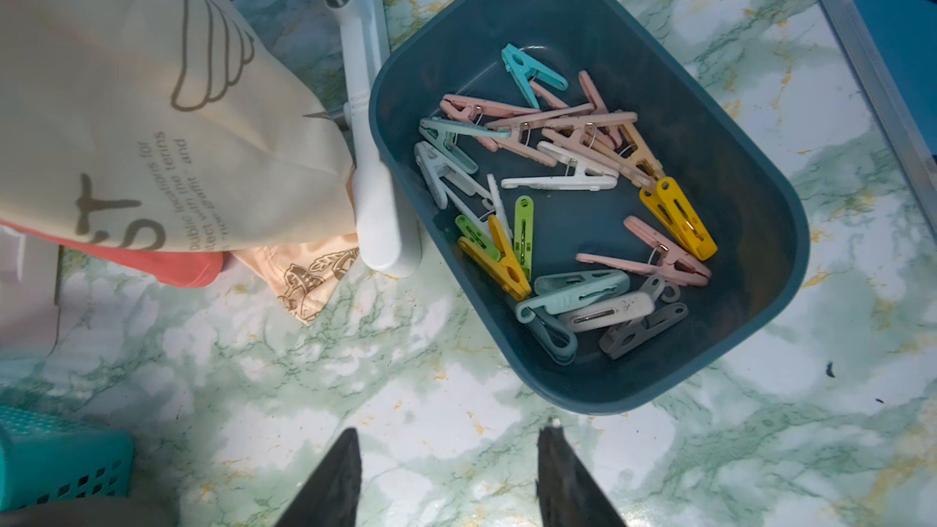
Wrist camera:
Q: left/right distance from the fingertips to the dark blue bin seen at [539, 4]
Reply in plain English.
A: The lateral offset of the dark blue bin seen at [539, 4] from the gripper fingertips is 7.0 cm right.
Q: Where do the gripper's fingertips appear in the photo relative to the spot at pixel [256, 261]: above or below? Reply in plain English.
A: The gripper's fingertips appear below the spot at pixel [256, 261] in the photo.
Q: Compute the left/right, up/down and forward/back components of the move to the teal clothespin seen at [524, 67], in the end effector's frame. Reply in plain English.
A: Measured from the fingertips in the gripper's own frame, the teal clothespin seen at [524, 67] lies 6.1 cm right, 7.6 cm up and 23.0 cm forward.
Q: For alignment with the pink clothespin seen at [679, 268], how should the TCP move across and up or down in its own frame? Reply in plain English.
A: In the gripper frame, pointing the fingers straight at the pink clothespin seen at [679, 268] calls for a shift of 15.3 cm right and 3.0 cm down.
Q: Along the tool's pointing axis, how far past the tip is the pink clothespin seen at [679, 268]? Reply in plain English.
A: The remaining forward travel before the fingers are even with the pink clothespin seen at [679, 268] is 14.0 cm.
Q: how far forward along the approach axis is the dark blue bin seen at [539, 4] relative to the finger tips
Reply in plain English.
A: To be level with the dark blue bin seen at [539, 4], the gripper must still advance 24.4 cm.
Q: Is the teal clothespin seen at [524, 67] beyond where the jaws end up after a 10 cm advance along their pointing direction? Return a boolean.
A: True
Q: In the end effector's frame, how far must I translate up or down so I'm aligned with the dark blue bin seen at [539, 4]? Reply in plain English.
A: The gripper's vertical error to the dark blue bin seen at [539, 4], expressed in its own frame, is 11.4 cm up.
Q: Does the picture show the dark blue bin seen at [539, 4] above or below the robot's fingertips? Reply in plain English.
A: The dark blue bin seen at [539, 4] appears above the robot's fingertips in the picture.
